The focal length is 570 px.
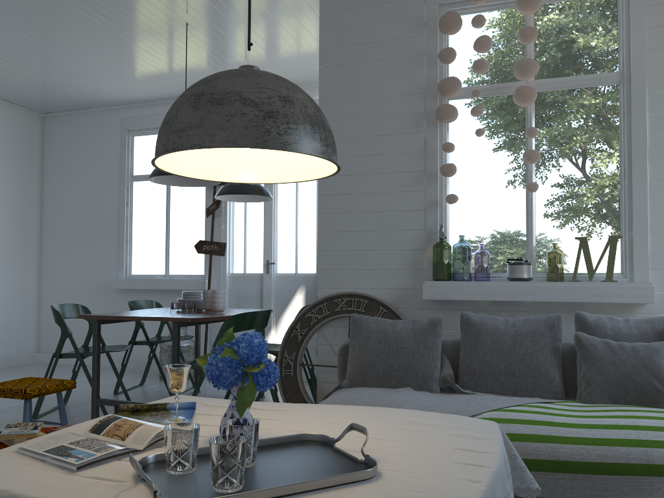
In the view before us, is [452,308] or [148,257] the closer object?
[452,308]

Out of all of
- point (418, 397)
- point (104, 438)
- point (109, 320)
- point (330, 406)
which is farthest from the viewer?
point (109, 320)

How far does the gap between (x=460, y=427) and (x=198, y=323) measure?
3208mm

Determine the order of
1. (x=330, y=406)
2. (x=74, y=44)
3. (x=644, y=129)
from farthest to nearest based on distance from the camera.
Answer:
1. (x=74, y=44)
2. (x=644, y=129)
3. (x=330, y=406)

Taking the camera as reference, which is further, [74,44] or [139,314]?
[74,44]

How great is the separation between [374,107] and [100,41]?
327 centimetres

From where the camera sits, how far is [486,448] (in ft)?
5.89

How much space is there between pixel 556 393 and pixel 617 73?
7.39ft

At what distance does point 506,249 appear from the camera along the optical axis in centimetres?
418

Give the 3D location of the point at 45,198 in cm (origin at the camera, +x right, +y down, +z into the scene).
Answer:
(-423, -91, 849)

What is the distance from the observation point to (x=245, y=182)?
2150 millimetres

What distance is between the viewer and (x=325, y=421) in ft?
6.89

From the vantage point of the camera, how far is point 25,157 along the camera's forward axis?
8269mm

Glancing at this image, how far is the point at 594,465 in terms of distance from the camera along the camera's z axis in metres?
2.58

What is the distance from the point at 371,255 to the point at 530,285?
3.91ft

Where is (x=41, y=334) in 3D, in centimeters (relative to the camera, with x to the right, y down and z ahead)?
(-427, 111, 843)

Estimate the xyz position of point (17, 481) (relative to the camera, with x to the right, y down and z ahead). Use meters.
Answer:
(-0.80, 0.57, 1.47)

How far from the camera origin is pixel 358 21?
454 cm

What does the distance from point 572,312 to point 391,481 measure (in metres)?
2.91

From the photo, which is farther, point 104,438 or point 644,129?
point 644,129

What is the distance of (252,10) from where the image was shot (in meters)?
5.22

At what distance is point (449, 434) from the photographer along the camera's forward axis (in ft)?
6.35

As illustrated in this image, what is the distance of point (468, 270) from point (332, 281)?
6895 mm
